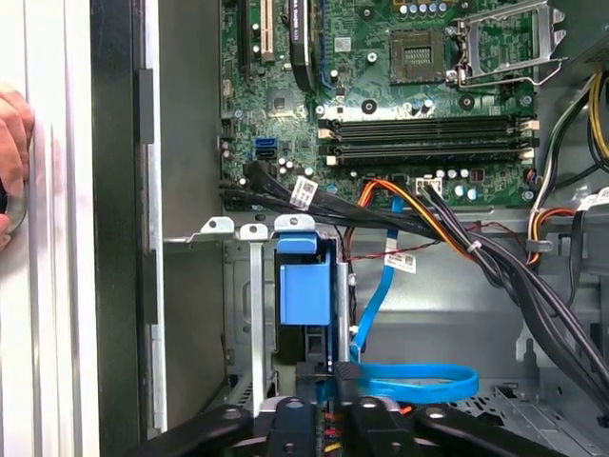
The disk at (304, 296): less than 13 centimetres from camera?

No

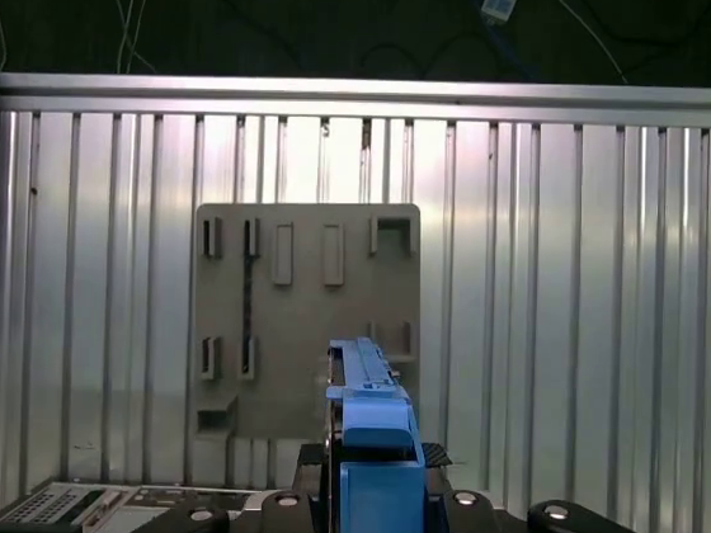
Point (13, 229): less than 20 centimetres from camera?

No

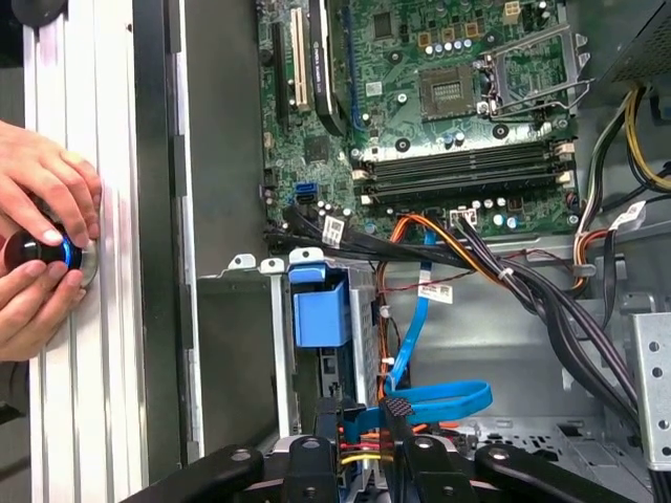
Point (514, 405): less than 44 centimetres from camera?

Yes

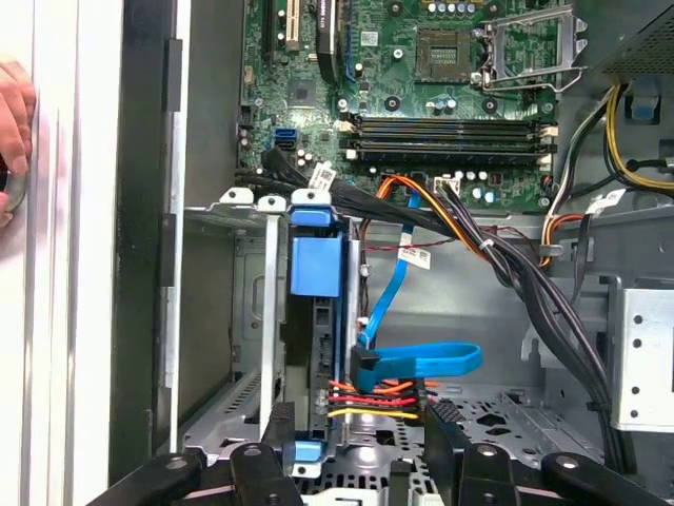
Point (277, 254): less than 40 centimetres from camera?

Yes

